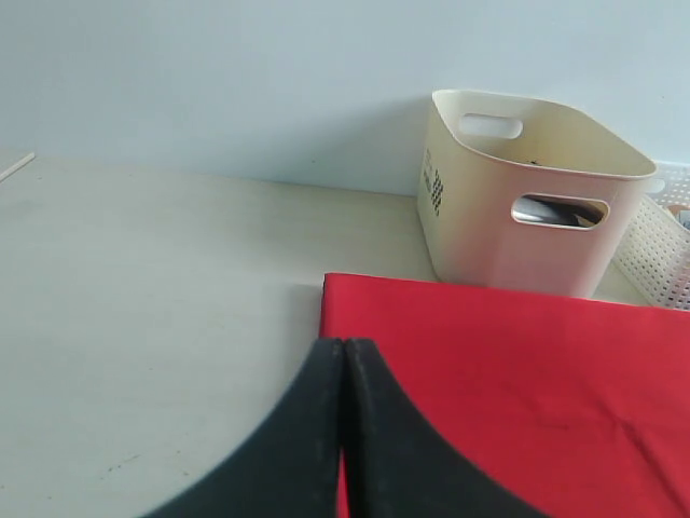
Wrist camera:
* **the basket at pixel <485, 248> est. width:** 22.5 cm.
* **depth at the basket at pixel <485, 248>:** 47.3 cm.
